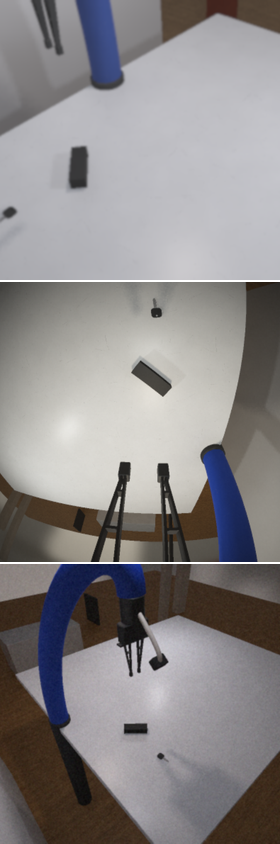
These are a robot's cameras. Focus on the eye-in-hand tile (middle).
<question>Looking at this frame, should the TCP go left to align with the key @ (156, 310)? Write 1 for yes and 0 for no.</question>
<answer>0</answer>
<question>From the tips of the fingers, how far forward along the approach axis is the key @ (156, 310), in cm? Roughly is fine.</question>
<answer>About 28 cm along the axis.</answer>
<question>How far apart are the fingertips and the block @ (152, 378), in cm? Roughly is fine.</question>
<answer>26 cm from the fingertips.</answer>
